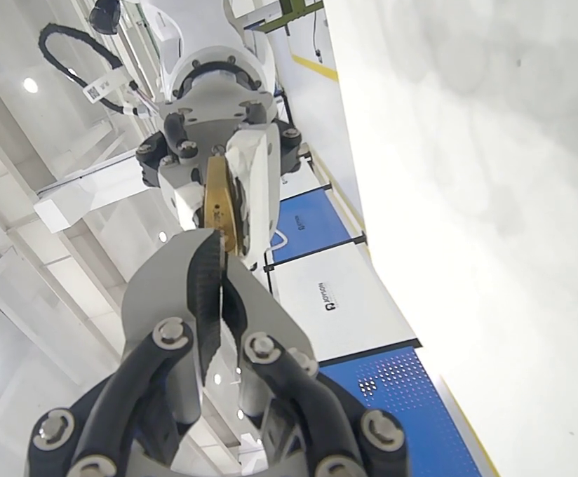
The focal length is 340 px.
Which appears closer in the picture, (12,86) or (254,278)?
(254,278)

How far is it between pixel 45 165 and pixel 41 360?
2.36m

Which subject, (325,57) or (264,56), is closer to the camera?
(264,56)

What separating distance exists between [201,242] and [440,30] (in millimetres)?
283

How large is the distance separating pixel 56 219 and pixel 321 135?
320.8cm

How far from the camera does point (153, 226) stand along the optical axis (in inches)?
201.61

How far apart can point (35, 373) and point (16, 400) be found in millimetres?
304

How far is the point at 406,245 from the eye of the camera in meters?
0.53

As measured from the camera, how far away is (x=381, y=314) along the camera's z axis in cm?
285.0

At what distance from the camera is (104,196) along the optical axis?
362.9 cm

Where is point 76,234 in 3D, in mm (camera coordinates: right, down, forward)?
(-2617, -64, 3788)

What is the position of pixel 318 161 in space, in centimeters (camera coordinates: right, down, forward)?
(39.5, -107.4, 492.6)

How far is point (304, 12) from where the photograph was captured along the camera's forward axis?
1.52m

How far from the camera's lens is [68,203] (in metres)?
3.32

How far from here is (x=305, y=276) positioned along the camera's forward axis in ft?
11.17

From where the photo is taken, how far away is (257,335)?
0.298ft

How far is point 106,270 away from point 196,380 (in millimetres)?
4804

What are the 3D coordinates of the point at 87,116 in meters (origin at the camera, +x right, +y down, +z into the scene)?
(-2.877, -1.790, 4.476)

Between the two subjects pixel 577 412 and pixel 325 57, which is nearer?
pixel 577 412

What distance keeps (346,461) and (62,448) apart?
0.06 metres

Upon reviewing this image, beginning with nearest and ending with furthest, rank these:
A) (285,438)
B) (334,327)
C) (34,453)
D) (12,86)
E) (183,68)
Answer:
(34,453) < (285,438) < (183,68) < (334,327) < (12,86)

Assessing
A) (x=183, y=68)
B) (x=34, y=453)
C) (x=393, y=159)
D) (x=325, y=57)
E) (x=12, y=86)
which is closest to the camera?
(x=34, y=453)

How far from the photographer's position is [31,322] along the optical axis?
9.490 ft
